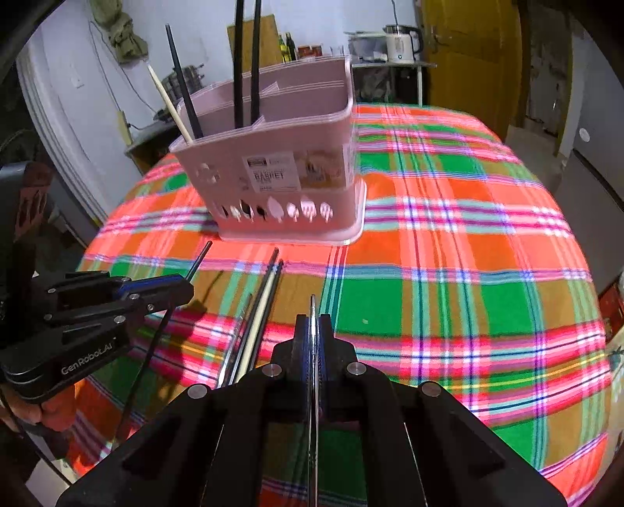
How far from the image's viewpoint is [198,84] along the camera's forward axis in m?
0.989

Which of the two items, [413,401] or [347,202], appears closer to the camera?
[413,401]

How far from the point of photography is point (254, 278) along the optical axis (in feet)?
0.650

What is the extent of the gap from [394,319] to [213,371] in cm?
13.4

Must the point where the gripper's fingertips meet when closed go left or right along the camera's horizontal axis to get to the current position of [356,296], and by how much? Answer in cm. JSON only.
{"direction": "right", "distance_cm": 3.2}

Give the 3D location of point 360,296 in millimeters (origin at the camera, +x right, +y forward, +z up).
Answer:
(36, 169, -25)

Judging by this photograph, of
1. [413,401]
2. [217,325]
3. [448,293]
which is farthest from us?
[217,325]

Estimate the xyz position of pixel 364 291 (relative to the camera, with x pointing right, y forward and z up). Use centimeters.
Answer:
(3.9, 17.0, -2.2)

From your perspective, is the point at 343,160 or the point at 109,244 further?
the point at 109,244

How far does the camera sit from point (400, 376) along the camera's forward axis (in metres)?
0.129

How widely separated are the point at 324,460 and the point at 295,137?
19.5 centimetres

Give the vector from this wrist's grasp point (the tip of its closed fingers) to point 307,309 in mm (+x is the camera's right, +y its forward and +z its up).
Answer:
(-3, 41, 2)

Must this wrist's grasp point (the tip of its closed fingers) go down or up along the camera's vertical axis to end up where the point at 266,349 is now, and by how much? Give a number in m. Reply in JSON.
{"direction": "down", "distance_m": 0.024}

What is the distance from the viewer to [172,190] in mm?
328

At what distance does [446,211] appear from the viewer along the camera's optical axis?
0.649 ft

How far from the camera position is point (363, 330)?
0.503 ft

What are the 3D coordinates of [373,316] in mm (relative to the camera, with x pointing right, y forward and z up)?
(43, 158, -37)

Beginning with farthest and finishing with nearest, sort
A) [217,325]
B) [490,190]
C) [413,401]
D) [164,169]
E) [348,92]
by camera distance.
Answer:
[164,169]
[490,190]
[217,325]
[348,92]
[413,401]

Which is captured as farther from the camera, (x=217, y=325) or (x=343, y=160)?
(x=217, y=325)

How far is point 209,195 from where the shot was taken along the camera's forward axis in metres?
0.195

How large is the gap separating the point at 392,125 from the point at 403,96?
135.8 centimetres

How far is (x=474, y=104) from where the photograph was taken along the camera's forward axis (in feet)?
3.576

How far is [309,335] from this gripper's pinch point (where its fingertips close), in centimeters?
2.6

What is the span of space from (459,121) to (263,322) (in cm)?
48.1

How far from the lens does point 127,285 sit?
126 millimetres

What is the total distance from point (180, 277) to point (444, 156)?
0.313 metres

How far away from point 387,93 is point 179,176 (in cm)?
153.0
